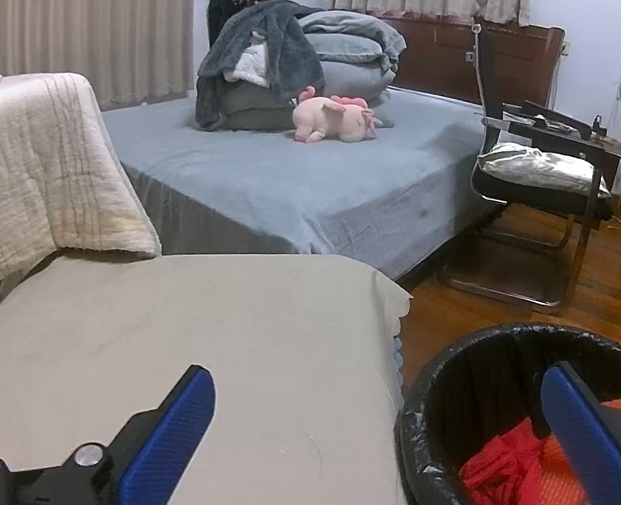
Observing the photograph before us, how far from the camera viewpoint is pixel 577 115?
6.509 ft

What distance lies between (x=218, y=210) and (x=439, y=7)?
7.271 feet

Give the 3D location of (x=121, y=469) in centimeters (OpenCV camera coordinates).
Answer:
(-4.3, 4.7, 7.5)

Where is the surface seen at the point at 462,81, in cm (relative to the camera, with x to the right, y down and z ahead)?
(93.9, -109.7, 233.7)

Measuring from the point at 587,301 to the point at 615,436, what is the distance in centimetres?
161.9

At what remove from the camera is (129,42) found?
2242mm

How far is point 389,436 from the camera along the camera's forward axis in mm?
361

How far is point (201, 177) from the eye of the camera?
108.0 centimetres

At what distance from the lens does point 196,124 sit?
166.3cm

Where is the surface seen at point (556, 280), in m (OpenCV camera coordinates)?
(0.964, 0.116, 1.421)

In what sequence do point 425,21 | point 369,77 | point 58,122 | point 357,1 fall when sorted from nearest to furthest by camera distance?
point 58,122 < point 369,77 < point 425,21 < point 357,1

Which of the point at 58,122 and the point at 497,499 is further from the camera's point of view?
the point at 58,122

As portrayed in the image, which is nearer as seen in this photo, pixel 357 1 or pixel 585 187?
pixel 585 187

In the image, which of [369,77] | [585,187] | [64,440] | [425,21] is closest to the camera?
[64,440]

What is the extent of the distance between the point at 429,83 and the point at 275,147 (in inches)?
65.50

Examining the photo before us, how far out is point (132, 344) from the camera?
1.523 feet

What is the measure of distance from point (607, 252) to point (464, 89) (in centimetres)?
135.8

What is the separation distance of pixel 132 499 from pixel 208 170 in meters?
1.119

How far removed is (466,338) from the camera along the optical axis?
45.2 centimetres

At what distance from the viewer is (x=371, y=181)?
1072 mm

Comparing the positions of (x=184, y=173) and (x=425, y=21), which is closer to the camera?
(x=184, y=173)

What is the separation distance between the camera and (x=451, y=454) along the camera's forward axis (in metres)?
0.394

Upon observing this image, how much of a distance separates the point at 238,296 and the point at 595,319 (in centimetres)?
133.5
